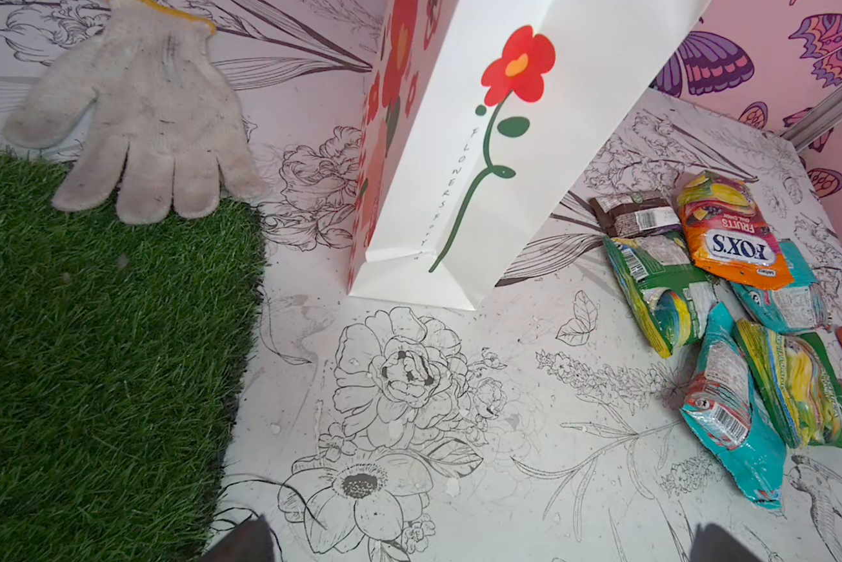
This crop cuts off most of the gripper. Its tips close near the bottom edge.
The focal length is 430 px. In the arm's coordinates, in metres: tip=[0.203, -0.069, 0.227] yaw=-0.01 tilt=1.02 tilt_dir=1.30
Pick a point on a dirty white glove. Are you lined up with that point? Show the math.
Dirty white glove: at (165, 124)
Spot straight below the gripper: (337, 558)
Gap right in the picture ≈ -0.168 m
Gap up in the picture ≈ 0.274 m
Picture right, in the arm's axes = (cos(yaw), sin(yaw)) = (cos(-0.01), sin(-0.01)) = (1.000, -0.010)
Picture up, in the arm's axes = (-sin(yaw), cos(yaw)) = (0.010, 1.000)
Move = gap right · picture right + gap up · picture up = -0.168 · (1.000, -0.010) + 0.274 · (0.010, 1.000) = (-0.165, 0.276) m
New position = tip + move = (0.203, -0.069) + (-0.165, 0.276) = (0.038, 0.207) m
Length of the move = √((-0.165)² + 0.276²) = 0.322 m
Lined up (within 0.02 m)? 0.322 ≥ 0.02, so no
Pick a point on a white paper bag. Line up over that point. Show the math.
White paper bag: at (539, 17)
Spot straight below the gripper: (337, 558)
Gap right in the picture ≈ 0.029 m
Gap up in the picture ≈ 0.190 m
Picture right, in the arm's axes = (cos(yaw), sin(yaw)) = (cos(-0.01), sin(-0.01)) = (1.000, -0.010)
Picture up, in the arm's axes = (-sin(yaw), cos(yaw)) = (0.010, 1.000)
Move = gap right · picture right + gap up · picture up = 0.029 · (1.000, -0.010) + 0.190 · (0.010, 1.000) = (0.031, 0.190) m
New position = tip + move = (0.203, -0.069) + (0.031, 0.190) = (0.234, 0.121) m
Length of the move = √(0.031² + 0.190²) = 0.193 m
Lined up before the move (within 0.02 m)? 0.193 ≥ 0.02, so no
